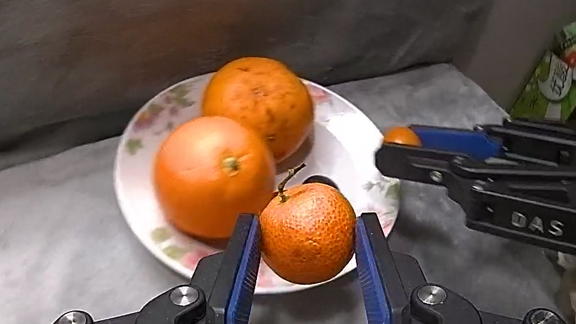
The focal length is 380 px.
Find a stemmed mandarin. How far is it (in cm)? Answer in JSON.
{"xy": [308, 233], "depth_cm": 11.6}
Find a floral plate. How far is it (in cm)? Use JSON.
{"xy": [131, 149], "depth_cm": 21.7}
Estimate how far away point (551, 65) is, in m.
0.626
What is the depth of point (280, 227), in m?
0.119
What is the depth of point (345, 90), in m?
0.351
